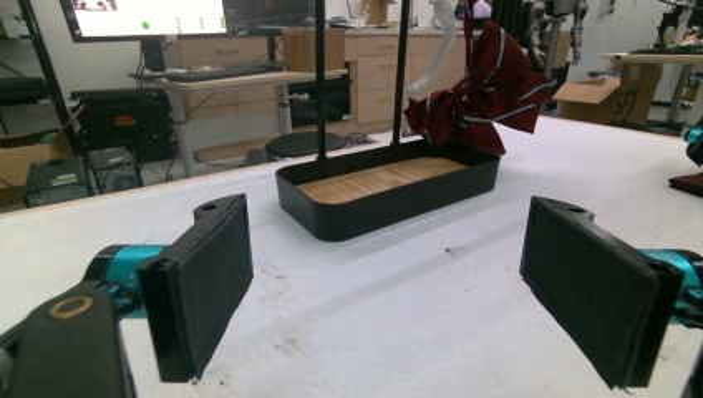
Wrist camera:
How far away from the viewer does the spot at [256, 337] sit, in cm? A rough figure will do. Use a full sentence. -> The spot at [256, 337] has a depth from the camera of 18 cm.
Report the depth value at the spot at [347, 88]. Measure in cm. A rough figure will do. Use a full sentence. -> The spot at [347, 88] lies at roughly 286 cm from the camera.
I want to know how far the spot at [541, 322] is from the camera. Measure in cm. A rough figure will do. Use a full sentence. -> The distance between the lens and the spot at [541, 322] is 19 cm.
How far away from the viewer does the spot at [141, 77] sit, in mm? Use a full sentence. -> The spot at [141, 77] has a depth from the camera of 1470 mm.
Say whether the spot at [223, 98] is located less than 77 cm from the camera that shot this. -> no
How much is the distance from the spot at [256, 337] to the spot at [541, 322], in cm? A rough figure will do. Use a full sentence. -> The estimated distance from the spot at [541, 322] to the spot at [256, 337] is 15 cm.
